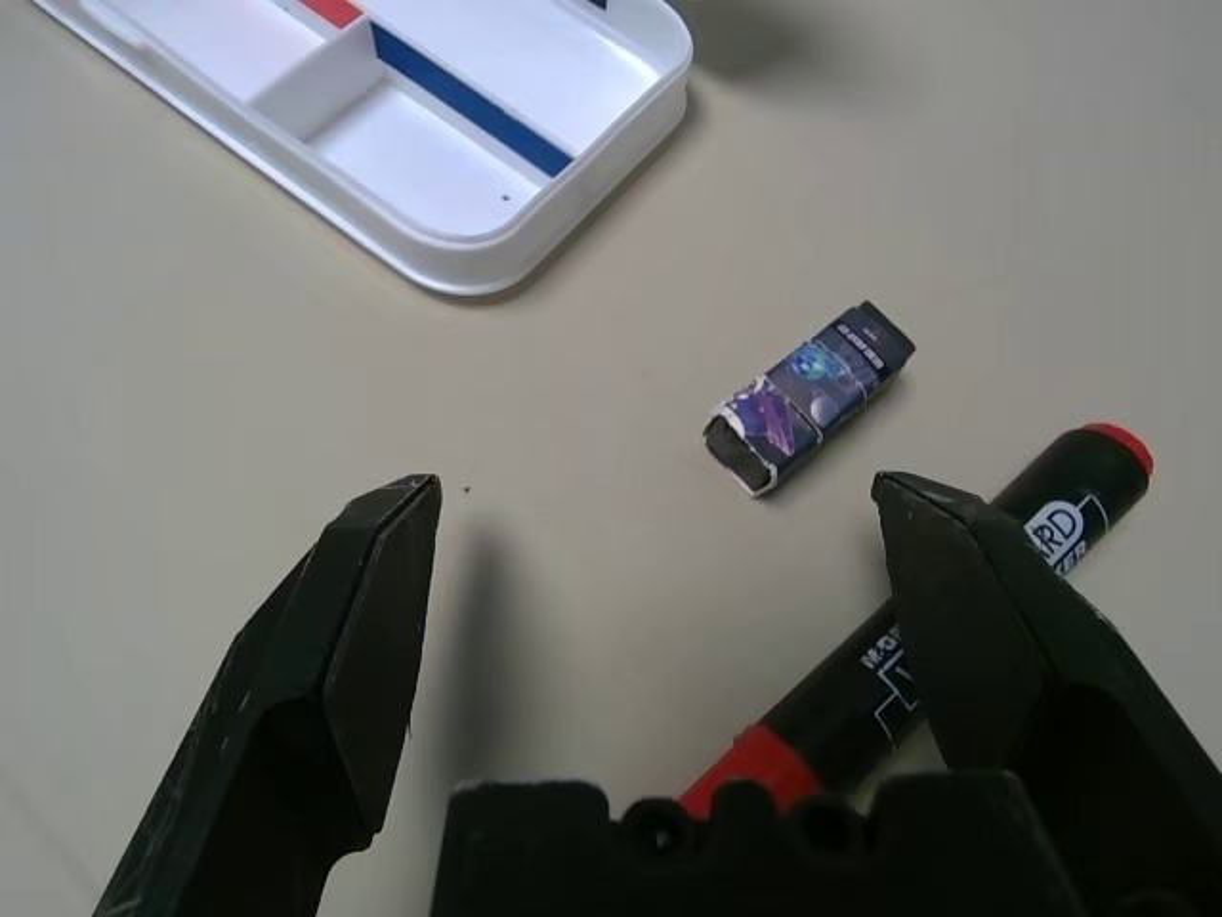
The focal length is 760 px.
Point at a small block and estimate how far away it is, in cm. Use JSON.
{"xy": [806, 400], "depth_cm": 14.2}
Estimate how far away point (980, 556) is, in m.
0.092
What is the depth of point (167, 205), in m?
0.158
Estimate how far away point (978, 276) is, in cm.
16.9
